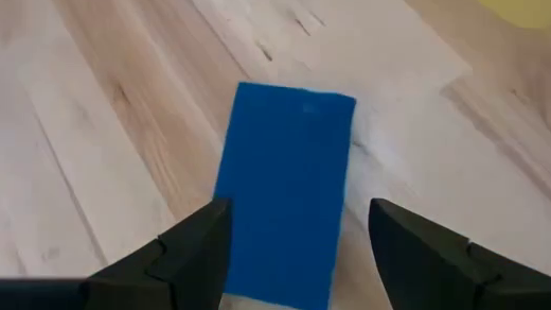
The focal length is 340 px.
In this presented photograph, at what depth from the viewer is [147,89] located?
0.206 meters

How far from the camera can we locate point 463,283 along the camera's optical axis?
0.207ft

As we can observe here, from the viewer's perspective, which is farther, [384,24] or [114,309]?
[384,24]

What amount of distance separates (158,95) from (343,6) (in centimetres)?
12.0

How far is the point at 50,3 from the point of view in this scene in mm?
232

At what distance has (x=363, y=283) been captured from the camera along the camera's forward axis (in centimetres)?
16.5

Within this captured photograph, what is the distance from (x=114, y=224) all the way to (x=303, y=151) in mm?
111

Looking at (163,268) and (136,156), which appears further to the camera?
(136,156)

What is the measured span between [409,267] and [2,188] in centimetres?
23.0

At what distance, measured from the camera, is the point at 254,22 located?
20.6cm

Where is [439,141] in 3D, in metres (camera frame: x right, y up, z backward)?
(0.082, 0.007, -0.175)

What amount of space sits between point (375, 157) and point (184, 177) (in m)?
0.102

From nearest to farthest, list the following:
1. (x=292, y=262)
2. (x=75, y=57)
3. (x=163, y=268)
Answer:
(x=163, y=268), (x=292, y=262), (x=75, y=57)

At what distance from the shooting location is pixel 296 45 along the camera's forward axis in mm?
198

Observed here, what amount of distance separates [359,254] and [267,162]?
0.206 feet

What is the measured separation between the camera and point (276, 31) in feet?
0.664

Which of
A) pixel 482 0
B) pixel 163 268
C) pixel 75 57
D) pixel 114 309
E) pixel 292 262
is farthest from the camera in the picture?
pixel 75 57

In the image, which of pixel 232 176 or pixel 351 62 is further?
pixel 351 62

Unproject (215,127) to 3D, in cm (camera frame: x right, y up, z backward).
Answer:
(-3.4, 1.5, -19.3)

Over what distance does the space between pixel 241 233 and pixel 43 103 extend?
157 millimetres

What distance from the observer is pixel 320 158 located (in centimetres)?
16.2

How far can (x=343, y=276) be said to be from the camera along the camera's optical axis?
16.7cm

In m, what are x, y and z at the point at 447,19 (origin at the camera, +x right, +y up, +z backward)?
(0.094, 0.074, -0.189)
